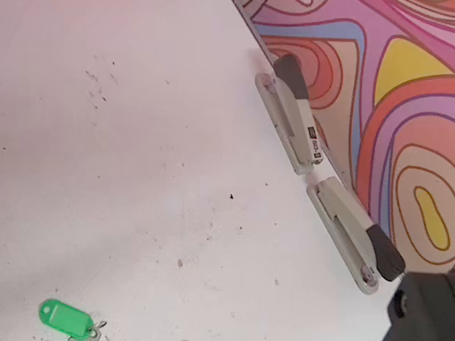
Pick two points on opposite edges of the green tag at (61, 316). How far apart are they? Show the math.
Actual span ≈ 4.9 cm
Edge pixels: (40, 306), (91, 331)
Span in pixels = √((91 - 40)² + (331 - 306)²) = 57 px
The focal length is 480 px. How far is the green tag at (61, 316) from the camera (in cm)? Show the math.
Distance = focal length × actual span / span in pixels = 480 × 4.9 / 57 = 41.3 cm
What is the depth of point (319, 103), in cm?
78.1
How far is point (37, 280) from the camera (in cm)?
42.4
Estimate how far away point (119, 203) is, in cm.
49.8
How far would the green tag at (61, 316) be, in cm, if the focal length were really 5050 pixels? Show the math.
Distance = focal length × actual span / span in pixels = 5050 × 4.9 / 57 = 434.1 cm
